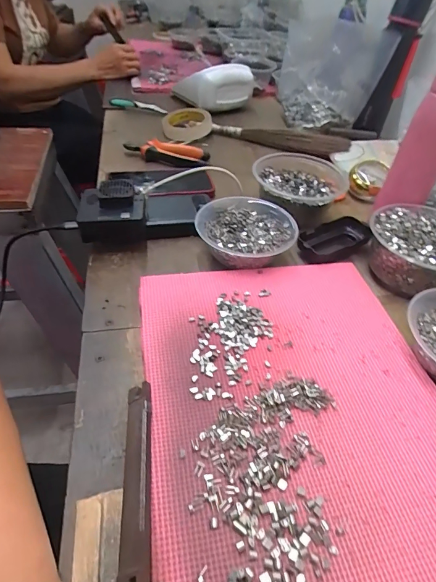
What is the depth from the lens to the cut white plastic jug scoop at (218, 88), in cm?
85.3
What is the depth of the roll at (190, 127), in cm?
75.6
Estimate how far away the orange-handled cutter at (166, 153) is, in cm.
66.9
